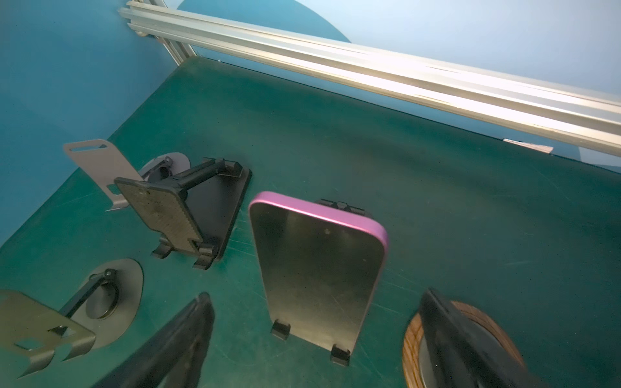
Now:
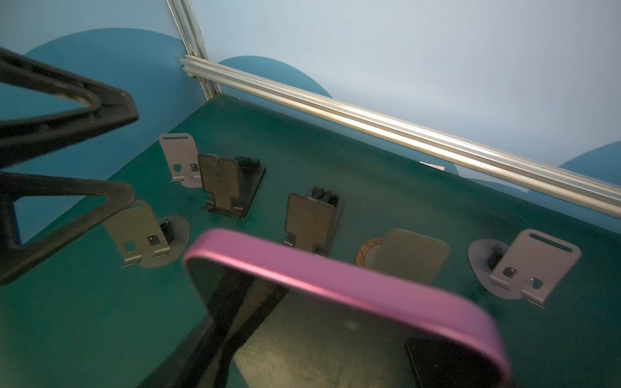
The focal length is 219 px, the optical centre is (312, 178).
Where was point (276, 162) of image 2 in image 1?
[267, 160]
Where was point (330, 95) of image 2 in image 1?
[347, 39]
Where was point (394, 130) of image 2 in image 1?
[472, 93]
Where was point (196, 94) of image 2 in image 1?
[158, 62]
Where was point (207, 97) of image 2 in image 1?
[177, 64]
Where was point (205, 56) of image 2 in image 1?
[157, 2]
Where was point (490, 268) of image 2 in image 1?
out of view
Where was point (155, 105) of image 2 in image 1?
[96, 87]
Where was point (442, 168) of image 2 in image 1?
[549, 149]
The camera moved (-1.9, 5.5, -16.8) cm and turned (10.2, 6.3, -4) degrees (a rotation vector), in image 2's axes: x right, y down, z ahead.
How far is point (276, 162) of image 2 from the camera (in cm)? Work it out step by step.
In image 1: (267, 160)
Lens distortion: small
Corrected for the turn = (267, 160) rotated by (-10.2, -6.3, 4) degrees = (241, 195)
Disparity in x = 241 - 276 = -35 px
Pixels from centre = 241 - 312 = -71 px
Depth = (focal length * move right - pixels from centre * move ahead) / disparity = (219 * (-1.9) - (-71) * (-16.8)) / (-35) = (-416.1 - 1192.8) / (-35) = -1608.9 / (-35) = 46.0 cm
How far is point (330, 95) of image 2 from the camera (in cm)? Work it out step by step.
In image 1: (347, 39)
Lens distortion: small, but non-square pixels can throw off triangulation
Depth by eye ~ 47.2 cm
